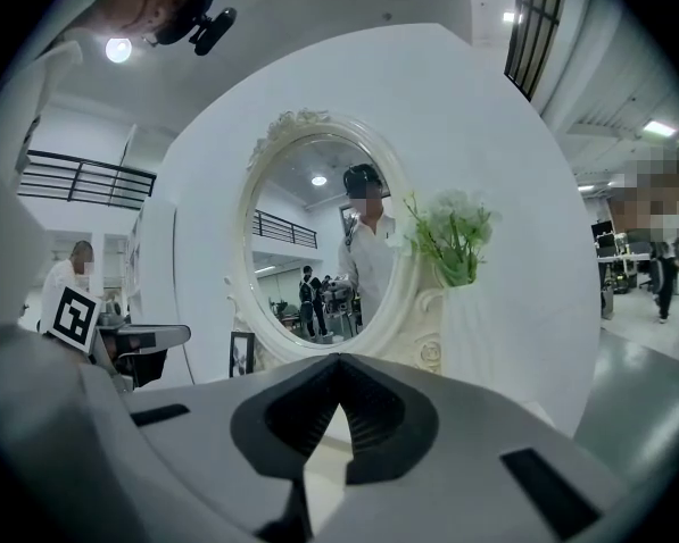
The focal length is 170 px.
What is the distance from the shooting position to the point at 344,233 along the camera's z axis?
398 millimetres

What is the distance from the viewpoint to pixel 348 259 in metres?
0.391

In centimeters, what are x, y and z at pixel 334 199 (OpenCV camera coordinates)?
(-1.1, -18.0, 40.8)

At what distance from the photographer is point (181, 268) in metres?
0.892

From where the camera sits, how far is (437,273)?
267 millimetres

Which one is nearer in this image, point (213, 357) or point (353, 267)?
point (353, 267)

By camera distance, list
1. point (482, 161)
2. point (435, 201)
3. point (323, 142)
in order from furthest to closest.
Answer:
point (323, 142) > point (482, 161) > point (435, 201)

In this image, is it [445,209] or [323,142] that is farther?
[323,142]

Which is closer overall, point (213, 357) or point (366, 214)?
point (366, 214)

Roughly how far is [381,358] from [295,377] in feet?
0.918

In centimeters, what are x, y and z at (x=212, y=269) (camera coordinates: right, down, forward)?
(-53.8, -0.8, 63.0)

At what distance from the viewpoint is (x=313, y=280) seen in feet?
1.429

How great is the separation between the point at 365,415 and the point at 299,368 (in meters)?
0.044

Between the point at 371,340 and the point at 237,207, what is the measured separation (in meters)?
0.558

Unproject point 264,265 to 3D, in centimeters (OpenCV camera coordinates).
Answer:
(-23.3, -2.0, 50.8)

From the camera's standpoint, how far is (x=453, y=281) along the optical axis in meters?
0.193

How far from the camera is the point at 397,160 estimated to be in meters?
0.300

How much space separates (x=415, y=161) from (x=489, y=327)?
33.0 cm

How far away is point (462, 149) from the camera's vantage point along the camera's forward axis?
0.883 feet

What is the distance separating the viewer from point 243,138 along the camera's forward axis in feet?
1.905

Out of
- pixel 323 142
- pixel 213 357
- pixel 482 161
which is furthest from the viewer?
pixel 213 357

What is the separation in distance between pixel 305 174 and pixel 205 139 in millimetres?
1222

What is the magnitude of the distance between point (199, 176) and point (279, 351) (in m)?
1.138
